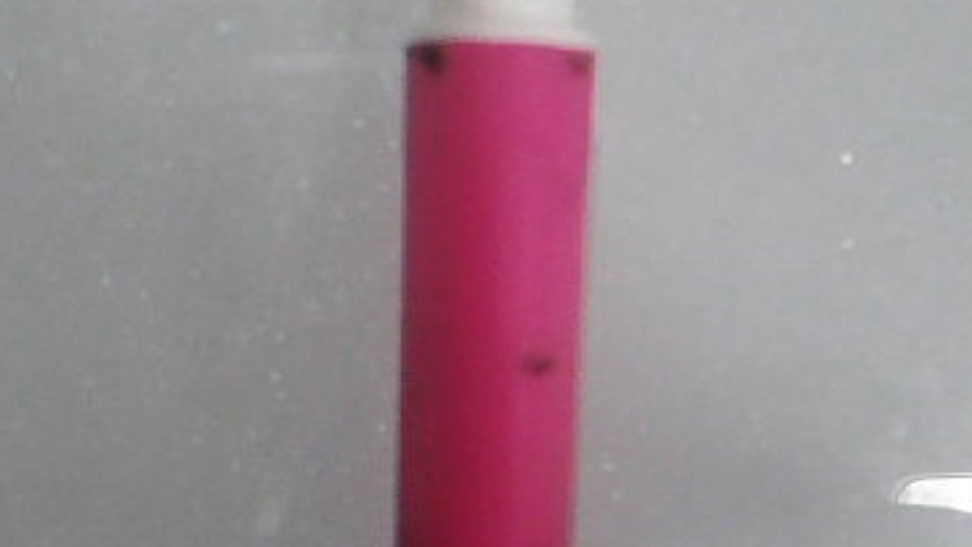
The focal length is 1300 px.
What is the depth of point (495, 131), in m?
0.10
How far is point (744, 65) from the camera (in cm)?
15.0
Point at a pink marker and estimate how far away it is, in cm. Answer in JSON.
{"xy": [500, 73], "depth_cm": 9.4}
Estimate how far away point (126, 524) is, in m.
0.16
